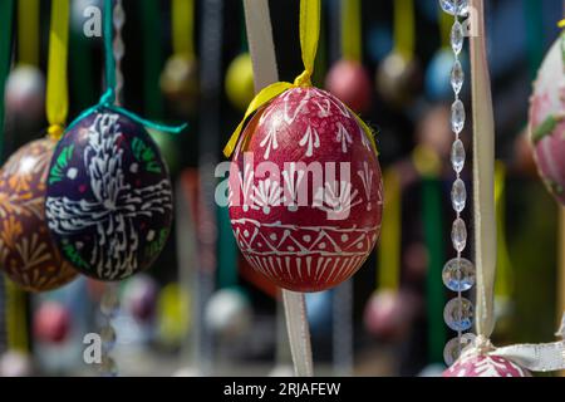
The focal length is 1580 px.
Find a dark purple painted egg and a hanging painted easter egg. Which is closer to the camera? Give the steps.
Dark purple painted egg: at (108, 197), depth ≈ 51.7 cm
Hanging painted easter egg: at (305, 191), depth ≈ 46.7 cm
Comparison: 46.7 < 51.7
Closer: hanging painted easter egg
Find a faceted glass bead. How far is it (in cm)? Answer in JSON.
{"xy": [458, 314], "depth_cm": 48.0}
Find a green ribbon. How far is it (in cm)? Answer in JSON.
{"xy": [435, 266], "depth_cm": 79.5}
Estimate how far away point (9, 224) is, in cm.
55.4
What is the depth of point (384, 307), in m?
0.83
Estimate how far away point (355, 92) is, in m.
0.79
